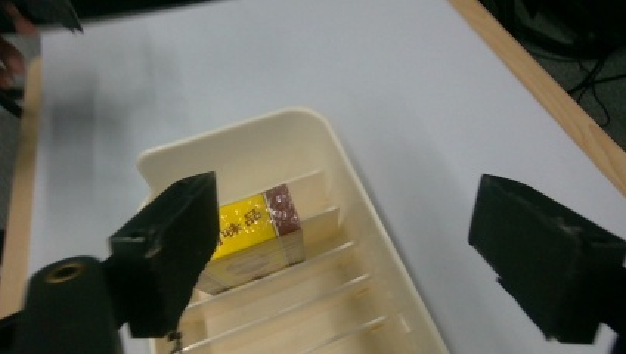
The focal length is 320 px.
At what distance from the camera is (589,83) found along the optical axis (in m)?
1.251

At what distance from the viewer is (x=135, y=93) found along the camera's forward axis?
0.346 metres

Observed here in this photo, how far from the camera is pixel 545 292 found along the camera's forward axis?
0.224 ft

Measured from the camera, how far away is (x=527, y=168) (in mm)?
297

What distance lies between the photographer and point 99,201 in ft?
0.930

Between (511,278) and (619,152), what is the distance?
368 millimetres

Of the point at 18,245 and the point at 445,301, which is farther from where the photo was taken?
the point at 18,245

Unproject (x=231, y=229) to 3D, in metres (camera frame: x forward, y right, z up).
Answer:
(0.138, -0.035, -0.023)

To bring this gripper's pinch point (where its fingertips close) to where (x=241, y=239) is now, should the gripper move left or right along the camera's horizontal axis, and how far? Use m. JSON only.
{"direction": "left", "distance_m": 0.039}

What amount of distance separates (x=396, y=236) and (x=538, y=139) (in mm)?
181

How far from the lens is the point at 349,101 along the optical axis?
0.340 m

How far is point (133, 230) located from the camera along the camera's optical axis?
2.53 inches

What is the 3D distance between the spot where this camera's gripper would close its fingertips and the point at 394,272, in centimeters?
7.8

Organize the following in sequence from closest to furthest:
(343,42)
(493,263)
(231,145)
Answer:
(493,263) → (231,145) → (343,42)

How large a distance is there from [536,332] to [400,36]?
0.330m

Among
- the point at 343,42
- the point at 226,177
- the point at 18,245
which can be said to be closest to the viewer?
the point at 226,177

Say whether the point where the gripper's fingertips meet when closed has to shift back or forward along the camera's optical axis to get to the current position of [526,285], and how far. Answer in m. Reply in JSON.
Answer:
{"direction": "back", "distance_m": 0.039}

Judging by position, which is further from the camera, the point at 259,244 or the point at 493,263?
the point at 259,244

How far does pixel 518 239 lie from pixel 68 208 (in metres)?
0.334

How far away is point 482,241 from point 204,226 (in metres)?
0.076

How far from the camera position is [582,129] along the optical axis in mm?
342

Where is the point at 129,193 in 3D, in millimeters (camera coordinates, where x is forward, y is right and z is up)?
(287, -165, -16)

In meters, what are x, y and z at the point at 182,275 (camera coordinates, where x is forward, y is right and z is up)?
(0.073, -0.030, -0.022)

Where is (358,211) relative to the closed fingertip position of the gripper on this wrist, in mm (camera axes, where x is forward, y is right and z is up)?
(78, 18, -14)

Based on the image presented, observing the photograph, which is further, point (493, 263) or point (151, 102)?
point (151, 102)

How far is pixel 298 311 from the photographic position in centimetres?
23.8

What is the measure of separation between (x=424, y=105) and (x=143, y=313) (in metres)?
0.326
